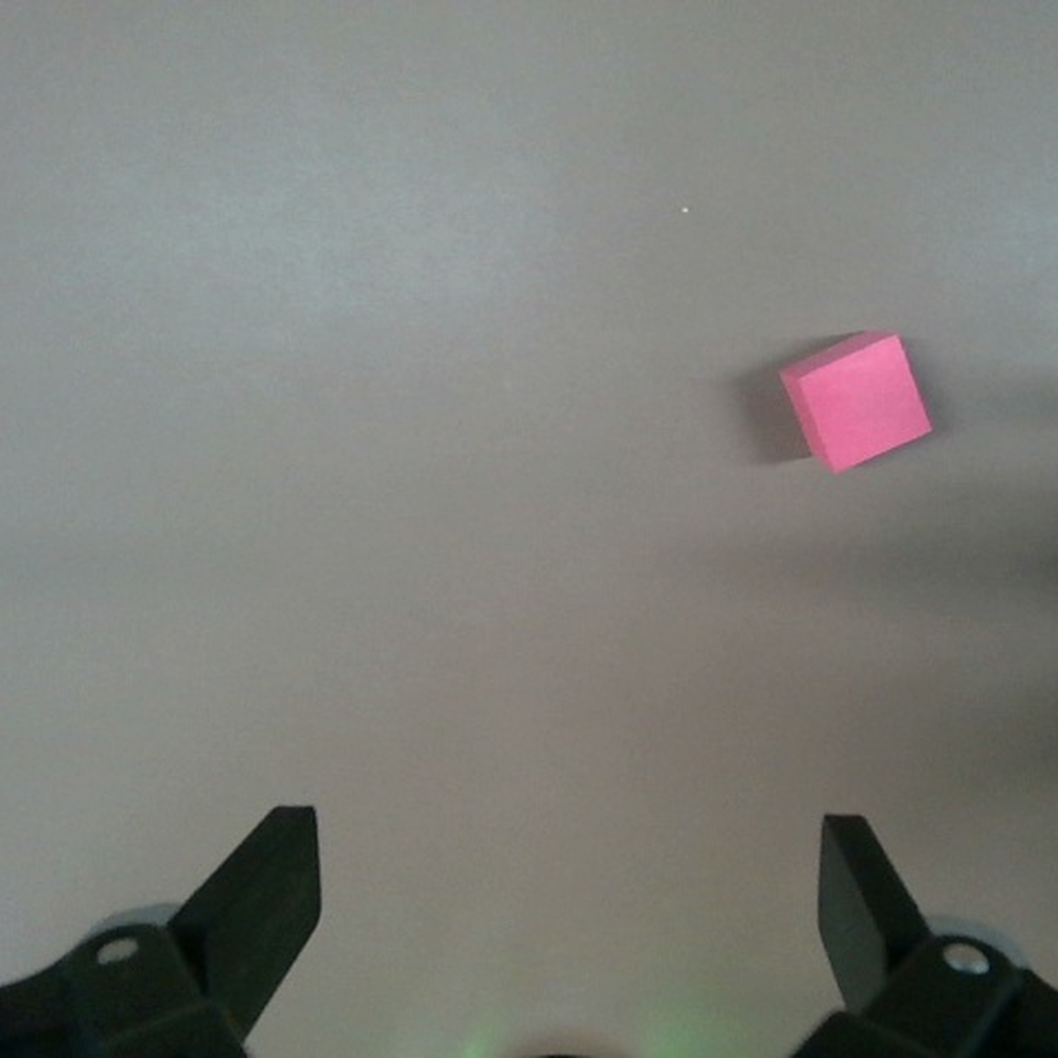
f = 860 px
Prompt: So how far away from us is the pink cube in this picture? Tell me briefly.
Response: Depth: 47.7 cm.

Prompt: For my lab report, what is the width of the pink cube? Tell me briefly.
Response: Looks like 6.5 cm.

